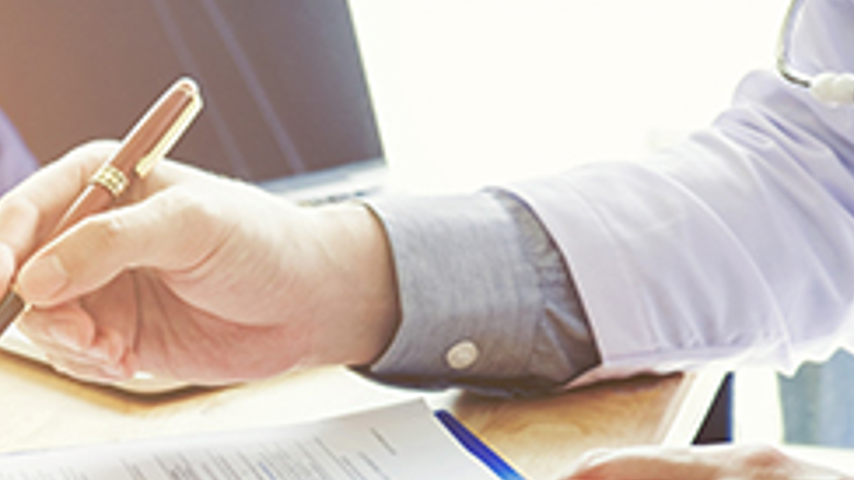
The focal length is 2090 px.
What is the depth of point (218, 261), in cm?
76.0
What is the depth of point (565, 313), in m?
0.803
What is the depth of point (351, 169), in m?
1.065
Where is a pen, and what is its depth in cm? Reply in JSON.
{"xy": [103, 194], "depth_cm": 76.7}
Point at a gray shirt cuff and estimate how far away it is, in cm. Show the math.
Pixel: (481, 296)
Edge pixels: (383, 197), (561, 383)
Apparent size = √((561 − 383)² + (383 − 197)²) = 257 px
True size ≈ 9.9 cm
Depth = focal length × true size ÷ apparent size = 2090 × 9.9 ÷ 257 = 80.5 cm
